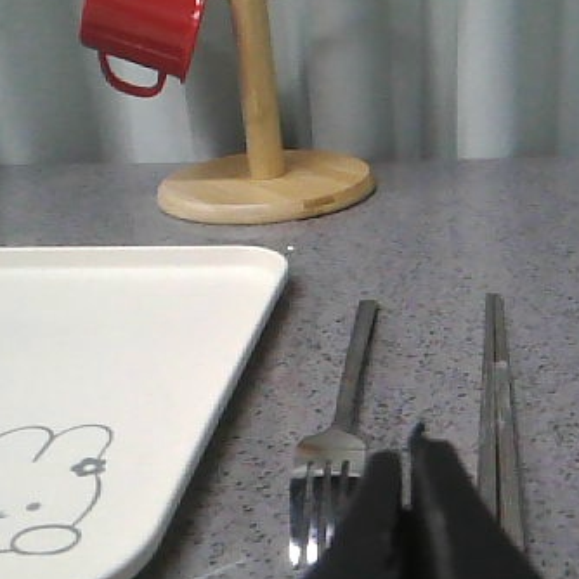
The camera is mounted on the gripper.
Give the distance from the end effector fingertips to the slim silver utensil located at (x=330, y=456). I need it in m. Answer in JSON.
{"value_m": 0.161}
